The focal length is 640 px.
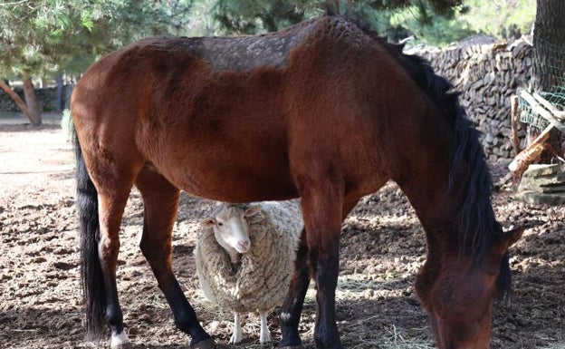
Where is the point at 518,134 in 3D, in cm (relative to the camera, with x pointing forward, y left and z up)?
(984, -362, 61)

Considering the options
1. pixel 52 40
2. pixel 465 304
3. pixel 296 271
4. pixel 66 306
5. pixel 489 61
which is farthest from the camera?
pixel 489 61

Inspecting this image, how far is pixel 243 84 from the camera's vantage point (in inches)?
154

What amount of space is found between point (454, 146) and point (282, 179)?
1.03m

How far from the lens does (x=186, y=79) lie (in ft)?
13.5

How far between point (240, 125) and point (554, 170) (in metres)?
5.43

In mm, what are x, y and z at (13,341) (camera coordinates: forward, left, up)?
(4473, 1877, -1161)

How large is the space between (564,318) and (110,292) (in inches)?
125

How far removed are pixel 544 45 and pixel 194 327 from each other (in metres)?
6.34

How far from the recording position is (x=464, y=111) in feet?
11.9

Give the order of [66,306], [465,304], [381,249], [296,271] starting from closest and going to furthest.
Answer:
[465,304] → [296,271] → [66,306] → [381,249]

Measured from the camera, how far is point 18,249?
7012mm

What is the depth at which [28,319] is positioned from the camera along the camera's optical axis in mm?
4875

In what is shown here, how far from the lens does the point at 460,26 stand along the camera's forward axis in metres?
27.8

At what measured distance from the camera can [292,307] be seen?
4145 millimetres

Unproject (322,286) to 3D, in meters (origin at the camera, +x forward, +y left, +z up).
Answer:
(3.72, -0.23, -0.65)

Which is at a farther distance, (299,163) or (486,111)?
(486,111)

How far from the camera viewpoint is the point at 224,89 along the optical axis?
3.96 m

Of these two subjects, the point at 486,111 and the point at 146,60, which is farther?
the point at 486,111

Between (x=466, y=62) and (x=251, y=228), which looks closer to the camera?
(x=251, y=228)

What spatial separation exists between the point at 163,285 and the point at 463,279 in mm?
2220

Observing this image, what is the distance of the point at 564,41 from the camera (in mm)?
8289

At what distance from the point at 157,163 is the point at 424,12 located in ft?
19.1
